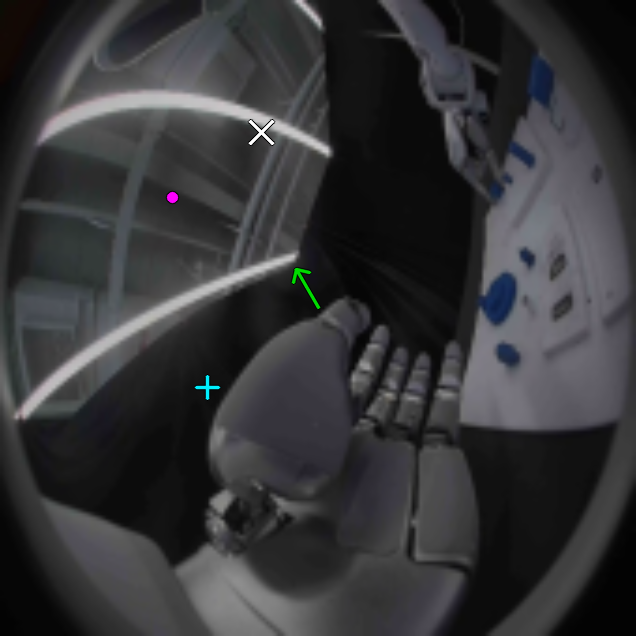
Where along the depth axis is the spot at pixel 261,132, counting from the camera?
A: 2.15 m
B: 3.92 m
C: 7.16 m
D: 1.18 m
A
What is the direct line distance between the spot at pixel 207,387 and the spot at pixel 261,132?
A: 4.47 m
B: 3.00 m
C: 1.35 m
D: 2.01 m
B
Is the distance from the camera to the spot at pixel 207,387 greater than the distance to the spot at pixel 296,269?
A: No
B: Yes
A
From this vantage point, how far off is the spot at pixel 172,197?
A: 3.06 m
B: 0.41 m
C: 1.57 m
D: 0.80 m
C
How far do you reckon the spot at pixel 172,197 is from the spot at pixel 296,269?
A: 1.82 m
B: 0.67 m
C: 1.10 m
A
